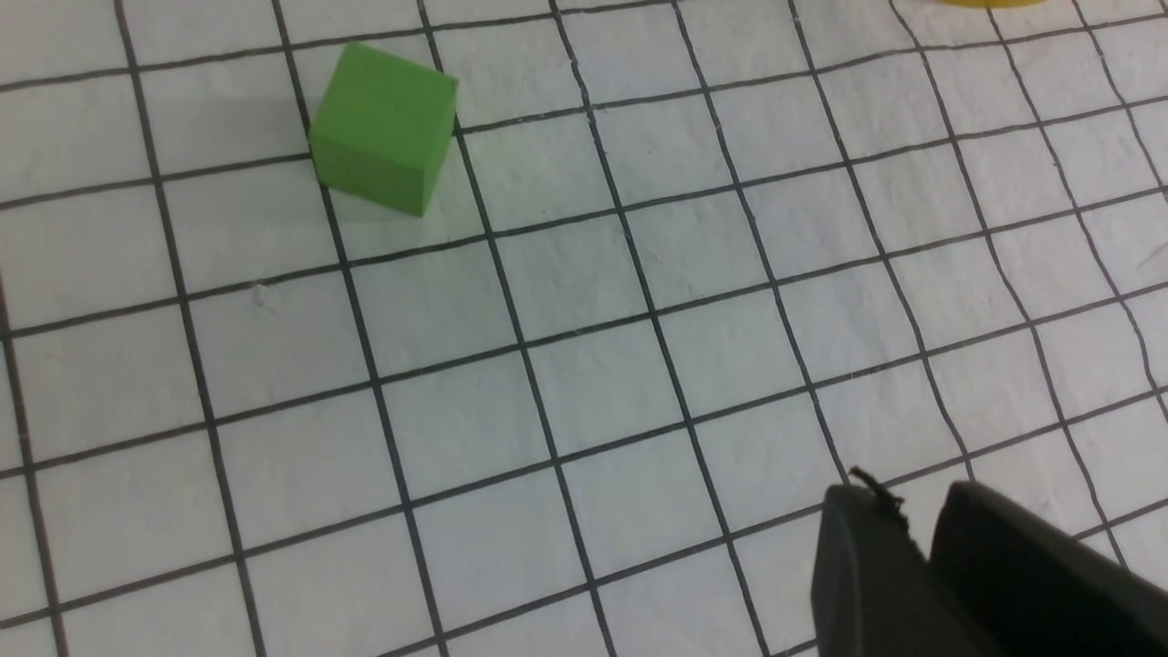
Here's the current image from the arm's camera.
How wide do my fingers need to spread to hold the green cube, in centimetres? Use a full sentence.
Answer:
The estimated width of the green cube is 3.8 centimeters.
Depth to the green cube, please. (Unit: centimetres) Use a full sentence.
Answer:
The green cube lies at roughly 24.0 centimeters from the camera.
